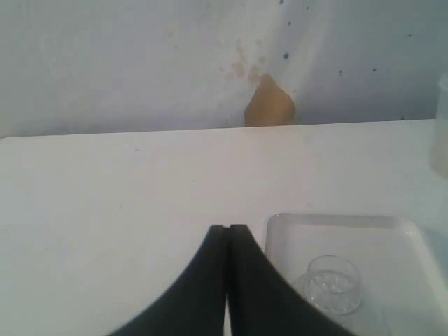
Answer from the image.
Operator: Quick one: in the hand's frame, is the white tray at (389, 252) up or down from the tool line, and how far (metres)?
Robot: 0.159 meters down.
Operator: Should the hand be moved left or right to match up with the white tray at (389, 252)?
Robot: Right for the white tray at (389, 252).
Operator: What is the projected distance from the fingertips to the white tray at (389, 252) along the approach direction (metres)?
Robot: 0.211 meters ahead.
